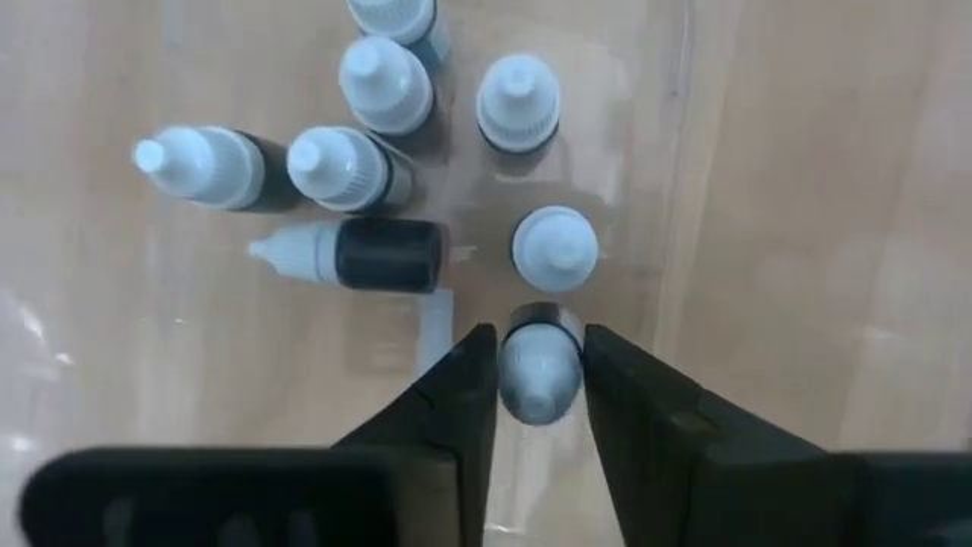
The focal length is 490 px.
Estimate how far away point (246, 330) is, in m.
0.151
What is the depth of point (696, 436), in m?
0.061
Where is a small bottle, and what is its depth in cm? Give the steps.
Location: (217, 167)
Edge pixels: (210, 207), (226, 129)
Size in pixels = sqrt((226 - 210)^2 + (207 - 129)^2) = 80 px
Real size ≈ 1.7 cm
Distance from the camera = focal length * real size / size in pixels = 490 * 1.7 / 80 = 10.4 cm
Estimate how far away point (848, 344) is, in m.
0.130
